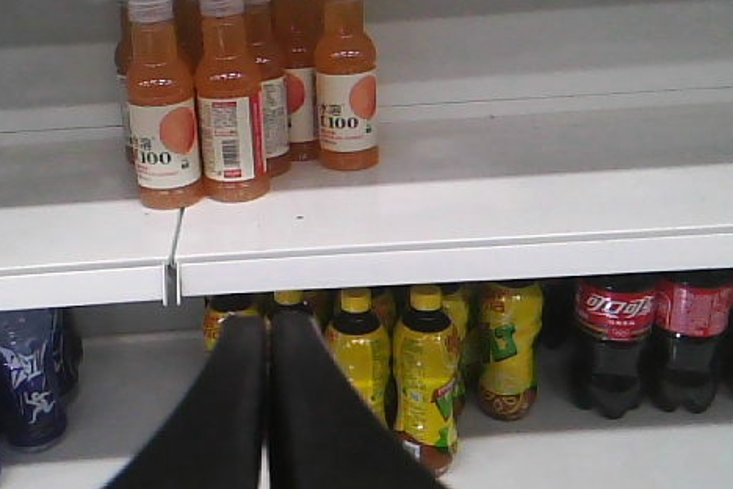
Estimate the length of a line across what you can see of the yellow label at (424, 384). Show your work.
True size ≈ 5.5 cm
Opposite edges: (398, 384), (455, 386)
Size in the image = √((455 - 398)² + (386 - 384)²) = 57 px
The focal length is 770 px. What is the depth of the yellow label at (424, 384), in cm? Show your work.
Distance from the camera = focal length · true size / size in the image = 770 · 5.5 / 57 = 74.3 cm
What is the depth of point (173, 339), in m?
1.07
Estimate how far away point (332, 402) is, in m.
0.09
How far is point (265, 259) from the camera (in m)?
0.65
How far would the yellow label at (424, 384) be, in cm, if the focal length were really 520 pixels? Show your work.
Distance from the camera = focal length · true size / size in the image = 520 · 5.5 / 57 = 50.2 cm
